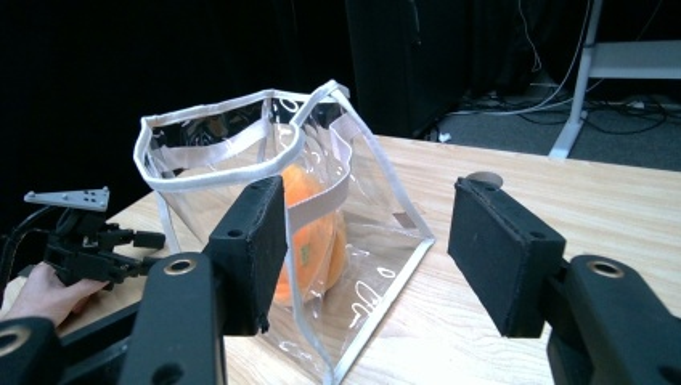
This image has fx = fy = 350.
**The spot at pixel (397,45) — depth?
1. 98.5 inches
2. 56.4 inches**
2. 56.4 inches

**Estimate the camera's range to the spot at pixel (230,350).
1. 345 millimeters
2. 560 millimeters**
1. 345 millimeters

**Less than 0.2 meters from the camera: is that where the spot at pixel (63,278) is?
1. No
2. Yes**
1. No

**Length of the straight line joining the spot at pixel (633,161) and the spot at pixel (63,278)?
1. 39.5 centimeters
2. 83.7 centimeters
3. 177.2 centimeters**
3. 177.2 centimeters

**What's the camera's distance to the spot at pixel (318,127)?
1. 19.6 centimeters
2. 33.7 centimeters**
2. 33.7 centimeters

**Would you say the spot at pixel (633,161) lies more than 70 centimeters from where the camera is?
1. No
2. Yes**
2. Yes

